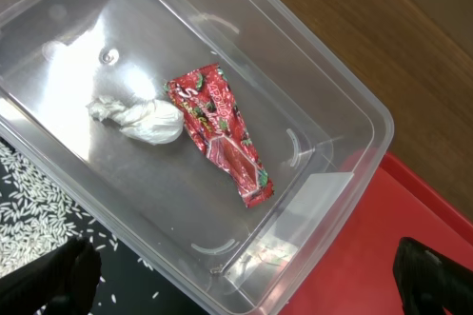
If the white tissue were nudged slightly to the right from the camera's view, would the white tissue and the red-and-white wrapper end up further apart or closer together? closer together
In standard image coordinates, is the x value of the white tissue less than half the image width? yes
